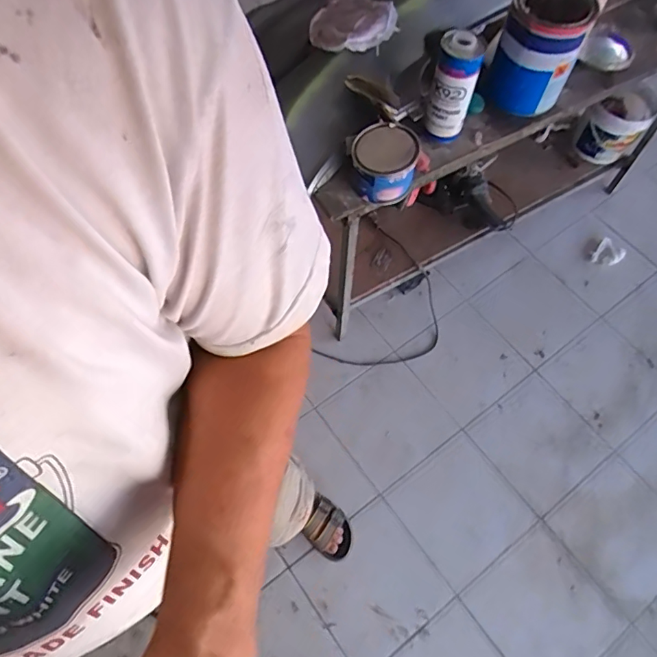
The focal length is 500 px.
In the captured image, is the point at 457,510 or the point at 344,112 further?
the point at 457,510

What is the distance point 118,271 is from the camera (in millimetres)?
198

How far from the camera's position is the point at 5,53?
0.480 ft

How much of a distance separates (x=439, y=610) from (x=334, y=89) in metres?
1.21

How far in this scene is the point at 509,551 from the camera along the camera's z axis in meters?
1.27

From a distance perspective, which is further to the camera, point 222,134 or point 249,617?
point 249,617

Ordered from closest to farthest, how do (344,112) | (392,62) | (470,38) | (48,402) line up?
(48,402) → (470,38) → (344,112) → (392,62)

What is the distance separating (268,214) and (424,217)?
4.399ft

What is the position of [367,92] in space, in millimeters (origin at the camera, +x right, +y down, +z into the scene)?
(79, -471, 998)

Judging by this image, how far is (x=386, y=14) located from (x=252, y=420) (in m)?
0.97

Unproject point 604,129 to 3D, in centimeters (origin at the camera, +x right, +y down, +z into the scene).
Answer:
(85.9, -61.8, 155.8)

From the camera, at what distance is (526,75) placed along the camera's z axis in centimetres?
104.1

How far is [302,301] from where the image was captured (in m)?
0.34

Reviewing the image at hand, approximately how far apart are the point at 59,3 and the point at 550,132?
1.84 metres

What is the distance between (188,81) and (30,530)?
227mm

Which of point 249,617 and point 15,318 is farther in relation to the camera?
point 249,617

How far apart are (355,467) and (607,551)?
0.68m

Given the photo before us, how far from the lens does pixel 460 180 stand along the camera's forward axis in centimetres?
151.8

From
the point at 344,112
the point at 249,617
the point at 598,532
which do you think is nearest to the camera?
the point at 249,617

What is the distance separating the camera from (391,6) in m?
1.01

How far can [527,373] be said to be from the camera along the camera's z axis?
1.48 metres

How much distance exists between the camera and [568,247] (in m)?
1.68

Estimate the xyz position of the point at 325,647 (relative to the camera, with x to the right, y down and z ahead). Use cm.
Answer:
(-0.7, 75.2, 117.9)
